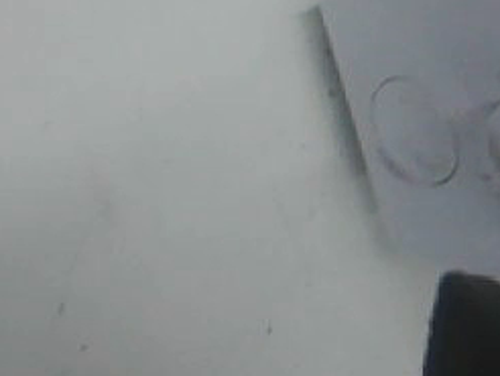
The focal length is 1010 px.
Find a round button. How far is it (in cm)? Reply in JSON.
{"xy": [415, 135], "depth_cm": 31.7}
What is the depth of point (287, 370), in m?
0.353
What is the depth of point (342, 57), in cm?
33.8
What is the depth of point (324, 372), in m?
0.360
